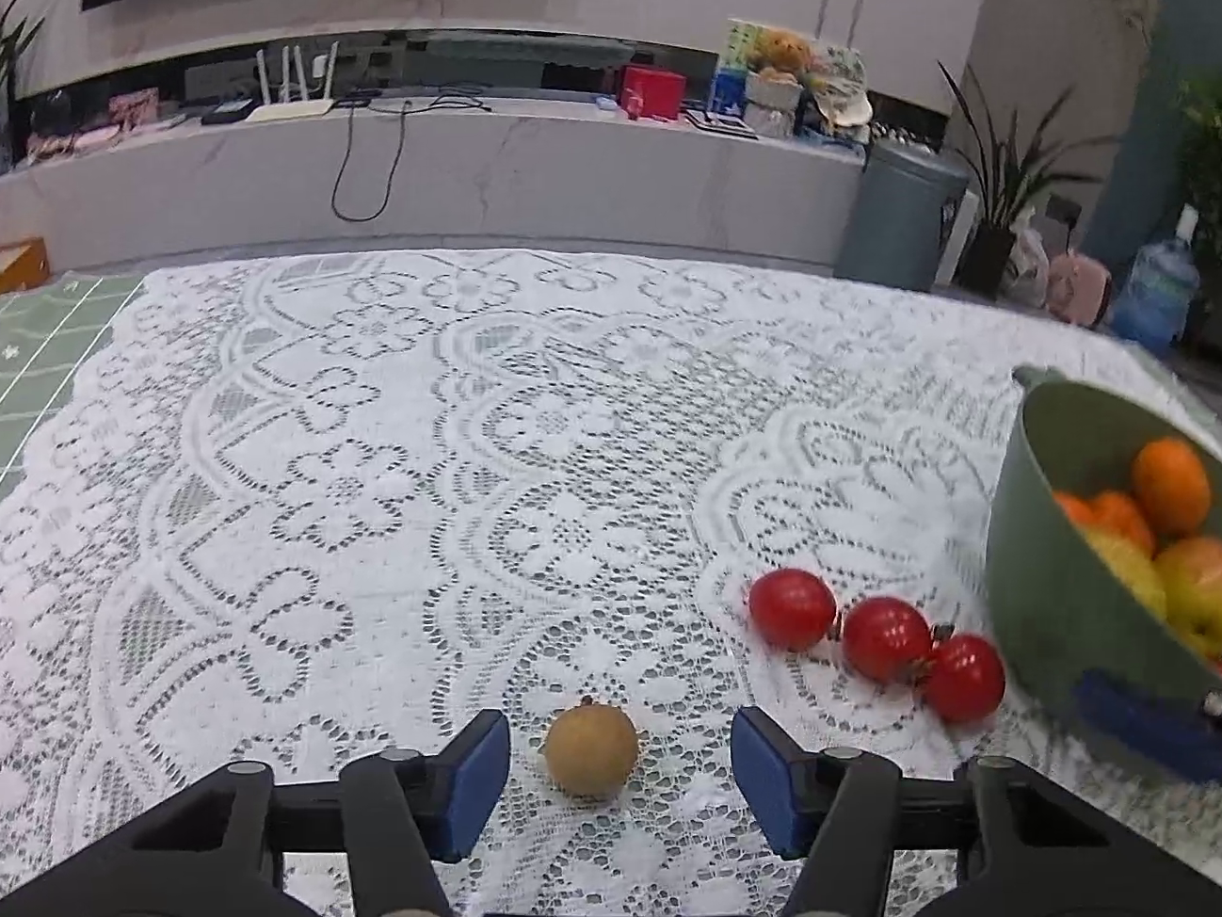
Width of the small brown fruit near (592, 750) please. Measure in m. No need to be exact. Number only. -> 0.03
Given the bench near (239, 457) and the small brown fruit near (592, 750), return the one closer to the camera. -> small brown fruit
